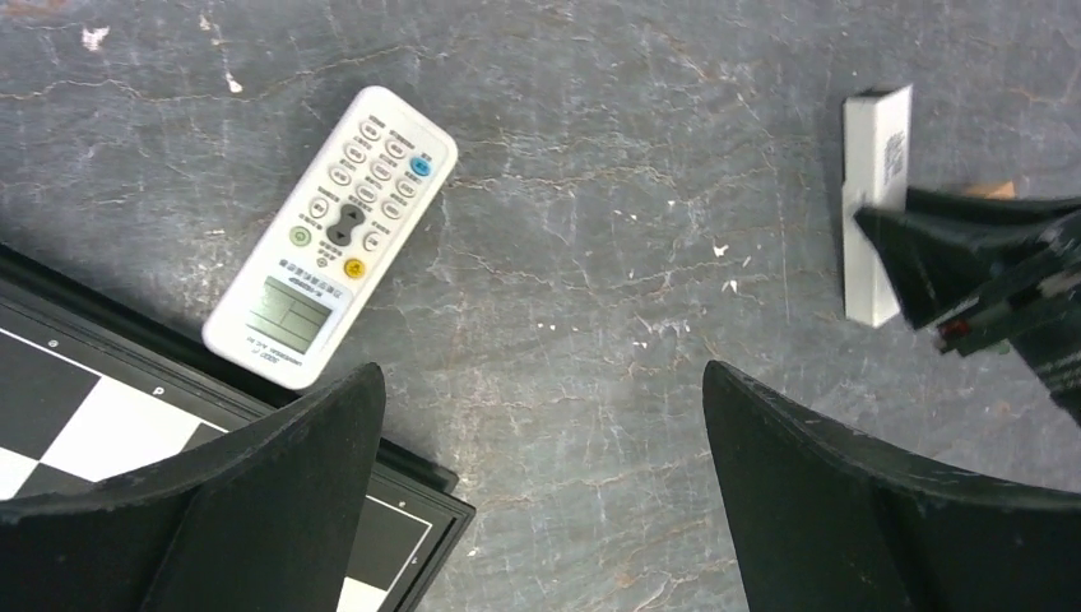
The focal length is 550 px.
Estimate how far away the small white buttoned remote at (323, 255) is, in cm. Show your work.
True size ≈ 12.9 cm
Opposite edges: (249, 369), (418, 112)
Size in the image = √((418 - 249)² + (369 - 112)²) = 308 px
Depth = focal length × true size / size in the image = 550 × 12.9 / 308 = 23.0 cm
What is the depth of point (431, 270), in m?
0.272
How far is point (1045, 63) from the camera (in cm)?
43.7
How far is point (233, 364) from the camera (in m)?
0.240
